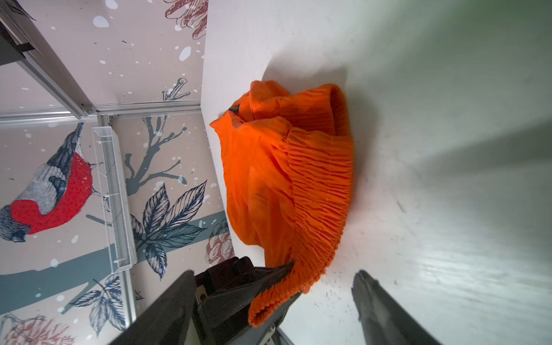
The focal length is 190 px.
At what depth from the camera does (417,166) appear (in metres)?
0.118

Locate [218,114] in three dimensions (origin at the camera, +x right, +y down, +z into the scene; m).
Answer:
(-0.169, -0.152, 0.574)

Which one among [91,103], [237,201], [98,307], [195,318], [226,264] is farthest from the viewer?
[91,103]

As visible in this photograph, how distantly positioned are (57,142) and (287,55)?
0.913 m

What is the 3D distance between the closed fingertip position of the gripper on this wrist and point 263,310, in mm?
59

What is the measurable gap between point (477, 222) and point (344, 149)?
74mm

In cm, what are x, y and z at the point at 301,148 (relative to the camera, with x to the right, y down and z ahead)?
(1.9, -1.4, 14.1)

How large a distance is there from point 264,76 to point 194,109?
2.329ft

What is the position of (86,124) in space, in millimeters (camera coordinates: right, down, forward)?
(-709, -160, 724)

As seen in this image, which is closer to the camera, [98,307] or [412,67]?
[412,67]

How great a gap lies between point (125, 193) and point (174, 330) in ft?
2.544

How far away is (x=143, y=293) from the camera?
2.237ft

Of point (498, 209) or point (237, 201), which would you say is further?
point (237, 201)

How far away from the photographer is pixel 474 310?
106 mm

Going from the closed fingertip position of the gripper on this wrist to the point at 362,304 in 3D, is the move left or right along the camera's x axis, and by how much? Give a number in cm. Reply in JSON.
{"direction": "right", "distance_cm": 4.0}

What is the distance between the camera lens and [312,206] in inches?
5.60

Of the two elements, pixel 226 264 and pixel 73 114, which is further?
pixel 73 114

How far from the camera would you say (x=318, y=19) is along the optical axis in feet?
0.541

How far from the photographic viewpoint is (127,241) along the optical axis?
0.650m

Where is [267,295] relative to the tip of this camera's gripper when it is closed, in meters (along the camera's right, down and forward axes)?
(-0.005, 0.035, 0.045)

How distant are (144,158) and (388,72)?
883mm

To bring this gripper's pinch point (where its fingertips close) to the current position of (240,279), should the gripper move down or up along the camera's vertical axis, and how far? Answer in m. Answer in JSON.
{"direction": "down", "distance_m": 0.051}

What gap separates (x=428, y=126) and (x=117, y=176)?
2.840ft

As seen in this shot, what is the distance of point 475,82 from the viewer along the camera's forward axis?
8.9cm

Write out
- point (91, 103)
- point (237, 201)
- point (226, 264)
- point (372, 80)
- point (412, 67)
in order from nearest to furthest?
point (412, 67)
point (372, 80)
point (226, 264)
point (237, 201)
point (91, 103)

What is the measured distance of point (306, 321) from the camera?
0.971ft

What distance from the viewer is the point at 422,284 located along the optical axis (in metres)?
0.129
